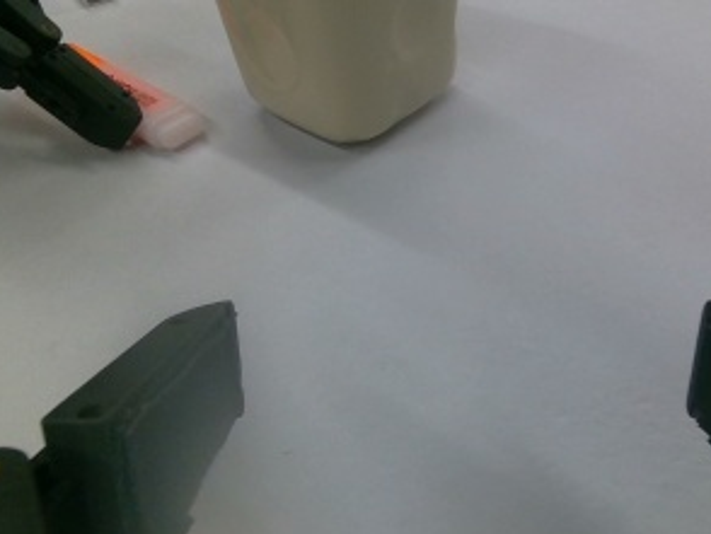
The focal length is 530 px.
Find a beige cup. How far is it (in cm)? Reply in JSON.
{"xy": [344, 61], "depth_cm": 19.4}
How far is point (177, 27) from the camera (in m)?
0.32
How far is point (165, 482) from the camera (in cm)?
6.8
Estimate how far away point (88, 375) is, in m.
0.16
